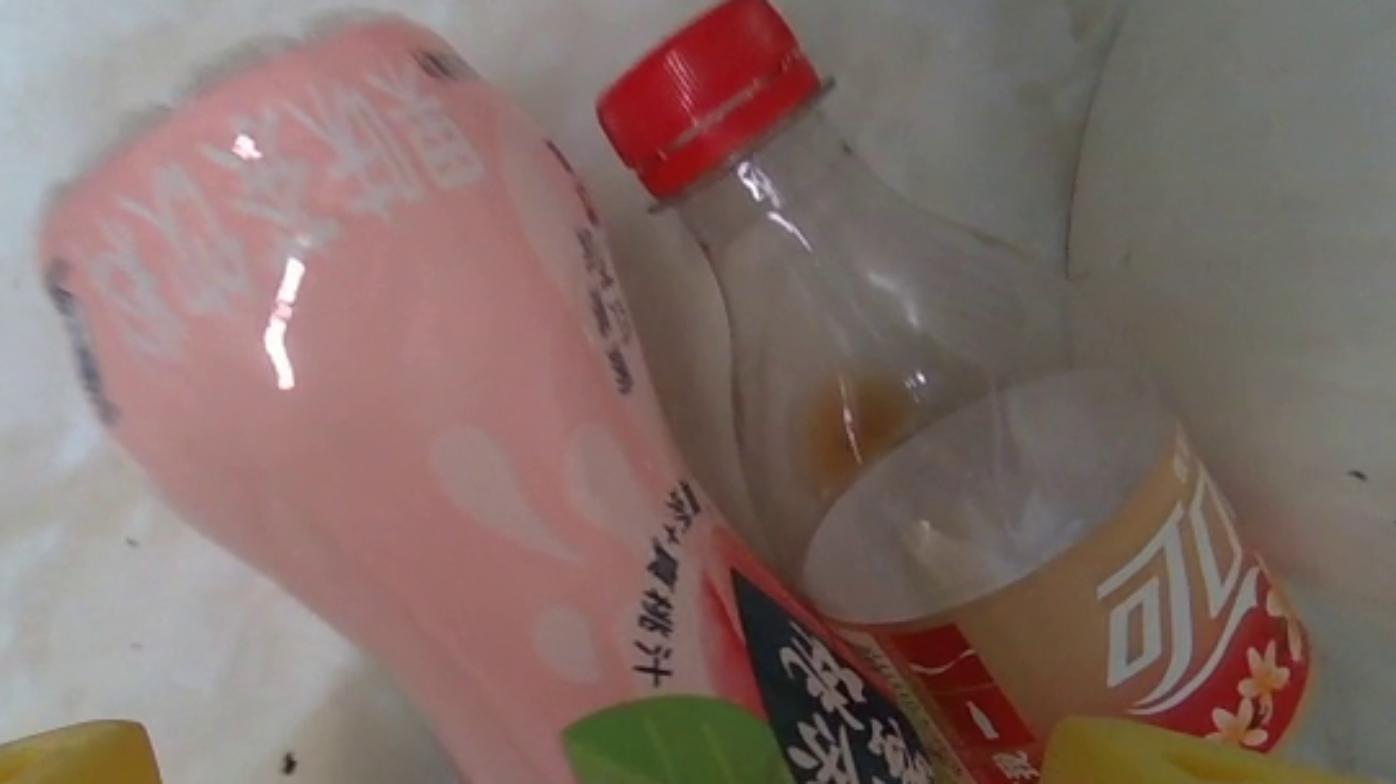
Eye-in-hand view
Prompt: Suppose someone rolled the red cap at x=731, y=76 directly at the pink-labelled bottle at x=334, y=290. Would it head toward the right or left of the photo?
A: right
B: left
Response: B: left

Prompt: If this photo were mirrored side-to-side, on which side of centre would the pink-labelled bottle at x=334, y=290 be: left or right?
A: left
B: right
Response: B: right

